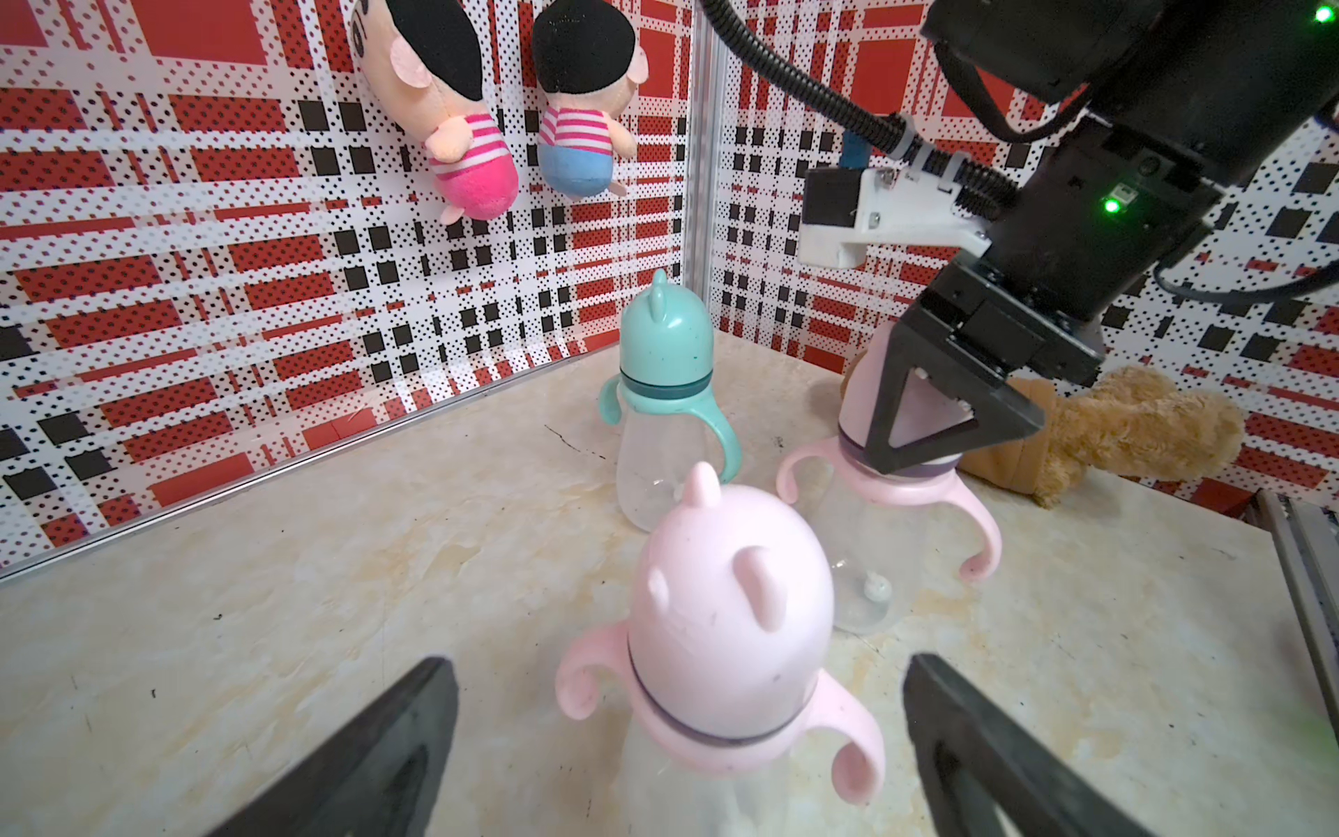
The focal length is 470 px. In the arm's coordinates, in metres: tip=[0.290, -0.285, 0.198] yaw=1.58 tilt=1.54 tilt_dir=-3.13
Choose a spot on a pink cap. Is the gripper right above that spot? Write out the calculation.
Pink cap: at (713, 655)
Going straight down, the gripper lands: below the image
Gap right in the image ≈ 0.011 m
Gap up in the image ≈ 0.025 m
Image right, in the arm's axes = (cos(yaw), sin(yaw)) = (cos(1.58), sin(1.58)) = (-0.009, 1.000)
Image up, in the arm's axes = (-sin(yaw), cos(yaw)) = (-1.000, -0.009)
Move = gap right × image right + gap up × image up = 0.011 × (-0.009, 1.000) + 0.025 × (-1.000, -0.009) = (-0.025, 0.011) m
Goal = tip + move = (0.290, -0.285) + (-0.025, 0.011) = (0.265, -0.274) m
Length of the move = √((-0.025)² + 0.011²) = 0.027 m
Lined up (within 0.02 m)? 0.027 ≥ 0.02, so no
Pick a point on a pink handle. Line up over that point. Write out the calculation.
Pink handle: at (839, 713)
Going straight down, the gripper lands: below the image
Gap right in the image ≈ 0.057 m
Gap up in the image ≈ 0.034 m
Image right, in the arm's axes = (cos(yaw), sin(yaw)) = (cos(1.58), sin(1.58)) = (-0.009, 1.000)
Image up, in the arm's axes = (-sin(yaw), cos(yaw)) = (-1.000, -0.009)
Move = gap right × image right + gap up × image up = 0.057 × (-0.009, 1.000) + 0.034 × (-1.000, -0.009) = (-0.035, 0.057) m
Goal = tip + move = (0.290, -0.285) + (-0.035, 0.057) = (0.255, -0.228) m
Length of the move = √((-0.035)² + 0.057²) = 0.067 m
Lined up before the move (within 0.02 m)? 0.067 ≥ 0.02, so no
